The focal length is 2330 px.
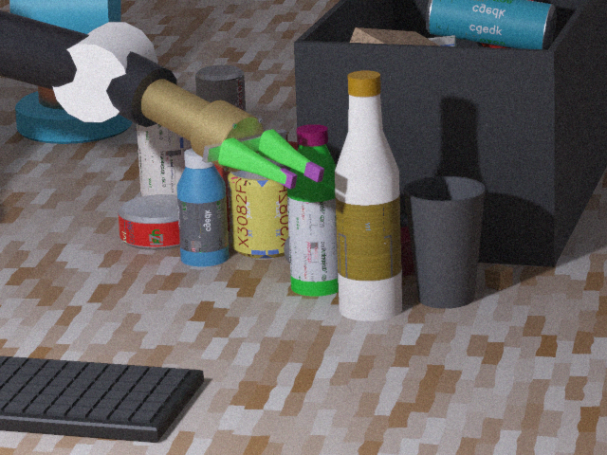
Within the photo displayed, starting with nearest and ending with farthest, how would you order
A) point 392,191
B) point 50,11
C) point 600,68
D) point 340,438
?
point 340,438
point 392,191
point 600,68
point 50,11

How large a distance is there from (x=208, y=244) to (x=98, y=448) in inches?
17.35

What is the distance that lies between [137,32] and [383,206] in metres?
0.313

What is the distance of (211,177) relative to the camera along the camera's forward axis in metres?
2.325

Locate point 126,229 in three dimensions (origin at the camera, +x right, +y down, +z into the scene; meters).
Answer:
(-0.182, 0.002, 2.402)

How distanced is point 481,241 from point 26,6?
701 mm

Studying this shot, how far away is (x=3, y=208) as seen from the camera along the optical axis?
8.350ft

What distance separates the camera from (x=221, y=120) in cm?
213.6

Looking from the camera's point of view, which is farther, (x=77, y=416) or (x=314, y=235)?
(x=314, y=235)

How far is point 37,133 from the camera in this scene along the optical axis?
2.767 meters

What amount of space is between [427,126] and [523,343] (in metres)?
0.280

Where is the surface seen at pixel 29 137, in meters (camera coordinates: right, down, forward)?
(-0.326, -0.107, 2.778)

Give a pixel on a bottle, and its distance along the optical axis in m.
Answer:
(313, 219), 2.229 m

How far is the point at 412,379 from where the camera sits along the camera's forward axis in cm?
205.2

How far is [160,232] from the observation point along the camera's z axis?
2.387 metres

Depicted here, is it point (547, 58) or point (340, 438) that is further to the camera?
point (547, 58)

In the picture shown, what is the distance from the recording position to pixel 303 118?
2329 millimetres

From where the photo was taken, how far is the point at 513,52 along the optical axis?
7.370ft
